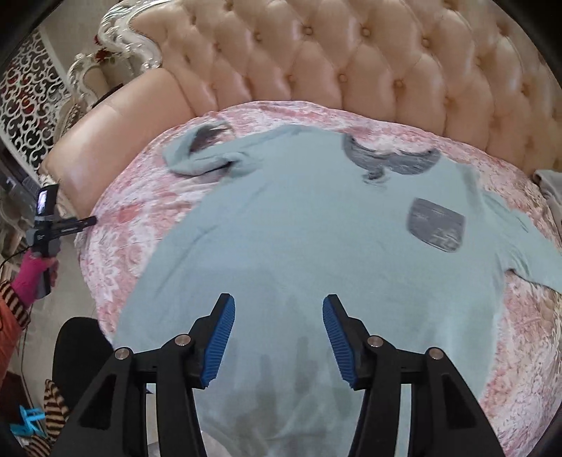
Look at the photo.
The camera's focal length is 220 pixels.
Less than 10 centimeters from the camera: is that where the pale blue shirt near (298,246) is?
No.
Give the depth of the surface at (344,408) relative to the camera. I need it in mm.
125
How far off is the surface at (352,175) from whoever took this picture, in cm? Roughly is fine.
25
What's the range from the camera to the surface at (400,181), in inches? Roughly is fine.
9
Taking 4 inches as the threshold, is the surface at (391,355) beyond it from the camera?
No.
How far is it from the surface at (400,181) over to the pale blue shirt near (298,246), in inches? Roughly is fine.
6
